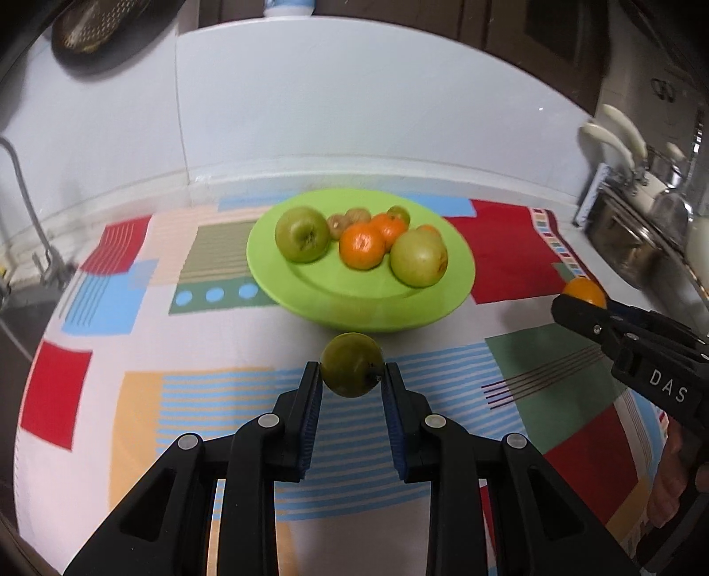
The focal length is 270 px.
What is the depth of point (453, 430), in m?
0.07
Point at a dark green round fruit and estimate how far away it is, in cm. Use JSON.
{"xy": [353, 360], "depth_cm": 10.8}
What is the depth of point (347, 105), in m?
0.26
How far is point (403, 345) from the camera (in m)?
0.20
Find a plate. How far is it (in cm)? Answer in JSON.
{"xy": [333, 294], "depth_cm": 21.8}
